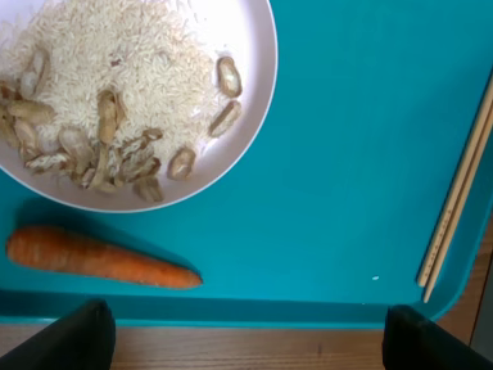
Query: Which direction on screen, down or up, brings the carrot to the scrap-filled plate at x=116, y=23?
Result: Up.
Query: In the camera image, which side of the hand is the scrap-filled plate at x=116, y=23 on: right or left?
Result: Left.
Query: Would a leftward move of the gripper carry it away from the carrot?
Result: Nope.
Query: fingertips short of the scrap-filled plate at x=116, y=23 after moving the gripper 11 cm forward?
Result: Yep.
